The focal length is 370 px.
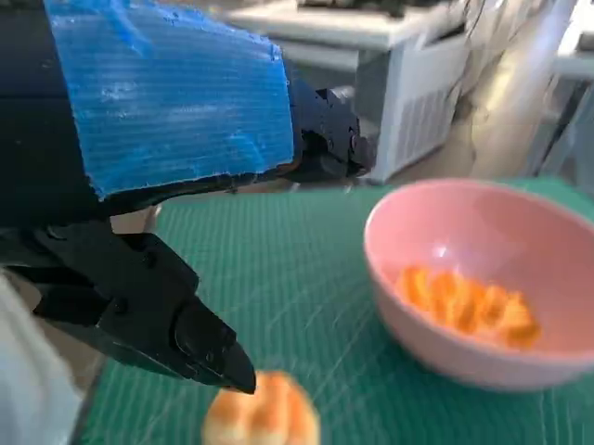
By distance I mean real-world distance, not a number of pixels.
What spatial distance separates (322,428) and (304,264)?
168 mm

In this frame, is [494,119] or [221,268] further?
[494,119]

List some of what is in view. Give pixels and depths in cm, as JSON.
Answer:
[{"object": "bowl", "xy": [483, 241], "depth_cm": 34.4}, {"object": "roll", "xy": [262, 422], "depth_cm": 21.6}]

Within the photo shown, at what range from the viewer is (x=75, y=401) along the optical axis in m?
0.268

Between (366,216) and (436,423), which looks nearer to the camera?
(436,423)

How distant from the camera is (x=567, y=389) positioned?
27.8 centimetres

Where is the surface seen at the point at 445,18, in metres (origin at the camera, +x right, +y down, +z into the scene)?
(0.567, -0.787, 1.370)

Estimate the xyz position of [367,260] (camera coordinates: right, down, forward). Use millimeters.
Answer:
(50, 25, 258)

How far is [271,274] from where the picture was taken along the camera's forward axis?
376 millimetres

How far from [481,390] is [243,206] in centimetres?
32.6

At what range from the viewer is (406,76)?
132.1cm

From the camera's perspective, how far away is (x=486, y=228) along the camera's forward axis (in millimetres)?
342

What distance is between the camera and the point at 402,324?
0.776 ft

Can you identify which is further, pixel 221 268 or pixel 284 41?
pixel 284 41

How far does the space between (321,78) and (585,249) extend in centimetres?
122.5

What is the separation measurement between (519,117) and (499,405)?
2.257 metres

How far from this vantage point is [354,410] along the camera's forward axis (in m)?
0.267

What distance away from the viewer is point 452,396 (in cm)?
27.4
